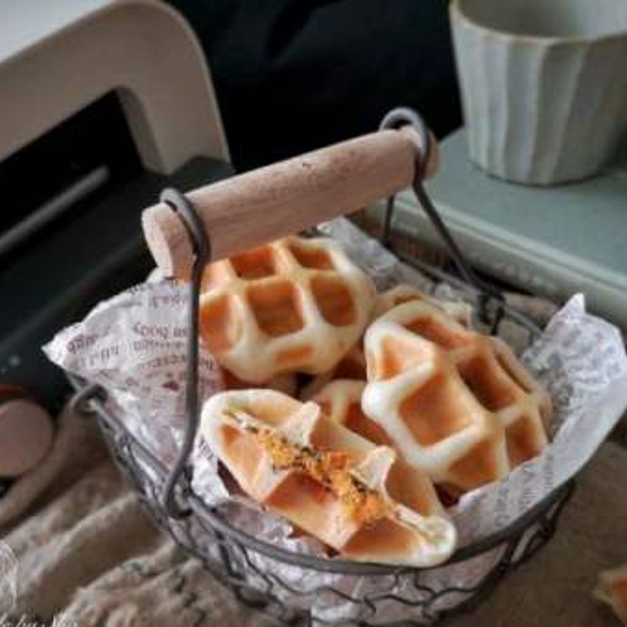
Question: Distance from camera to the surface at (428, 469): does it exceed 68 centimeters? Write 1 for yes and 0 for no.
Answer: 0

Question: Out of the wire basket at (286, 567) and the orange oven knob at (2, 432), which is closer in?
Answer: the wire basket

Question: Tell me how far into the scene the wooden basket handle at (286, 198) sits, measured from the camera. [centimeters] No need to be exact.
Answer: ~35 centimeters

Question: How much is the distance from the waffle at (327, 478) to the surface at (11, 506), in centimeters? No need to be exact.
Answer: ~18 centimeters

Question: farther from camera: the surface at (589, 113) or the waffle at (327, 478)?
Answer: the surface at (589, 113)

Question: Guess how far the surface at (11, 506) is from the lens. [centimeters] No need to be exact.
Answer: ~46 centimeters

